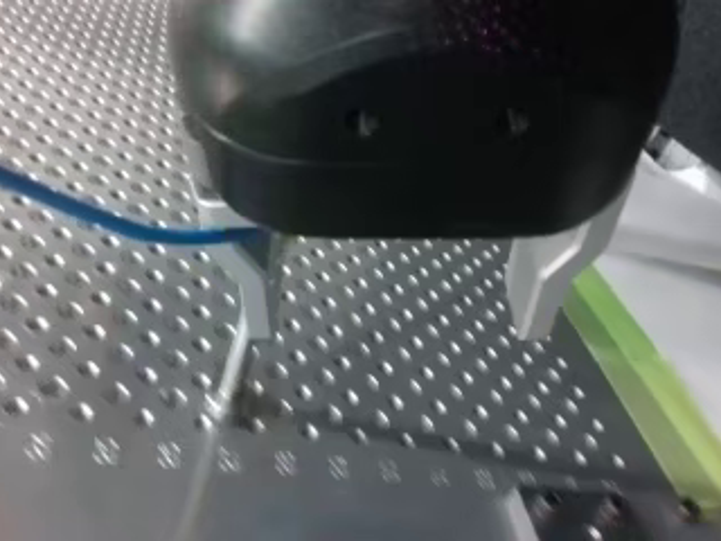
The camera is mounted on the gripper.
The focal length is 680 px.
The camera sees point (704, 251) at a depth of 55.4cm.
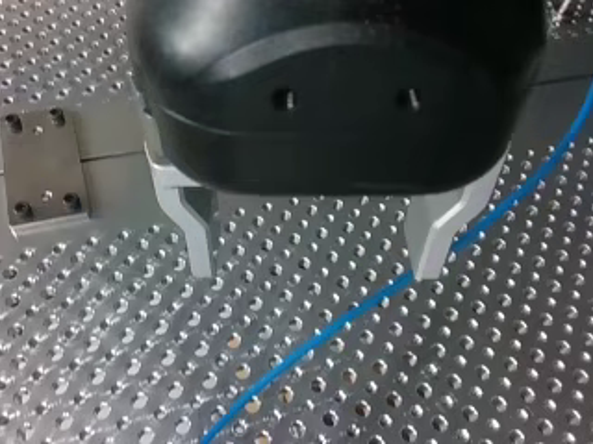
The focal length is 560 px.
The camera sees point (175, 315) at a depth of 34.0cm.
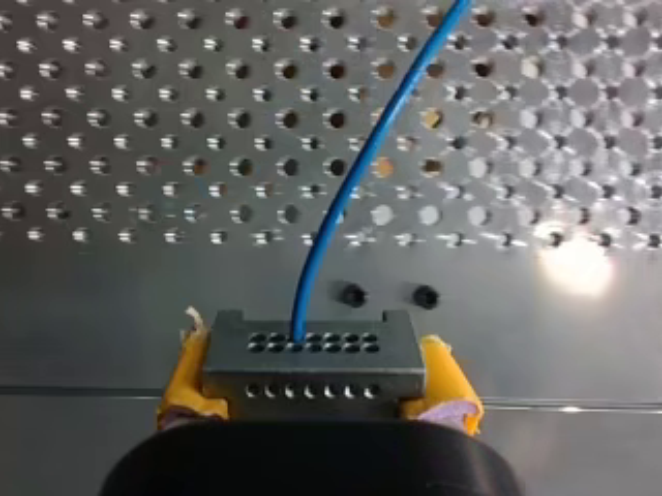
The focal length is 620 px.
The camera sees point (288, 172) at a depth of 26.4cm.
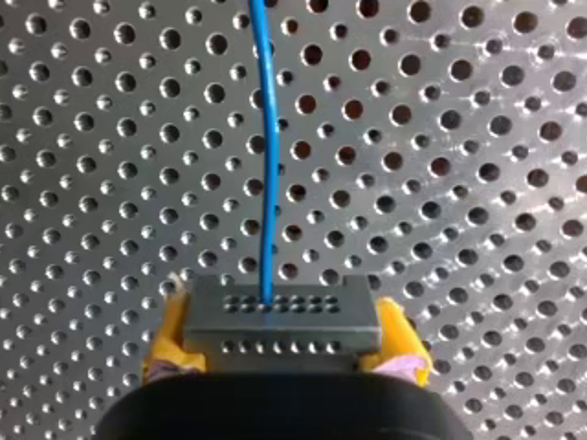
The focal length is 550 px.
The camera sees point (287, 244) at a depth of 26.3cm.
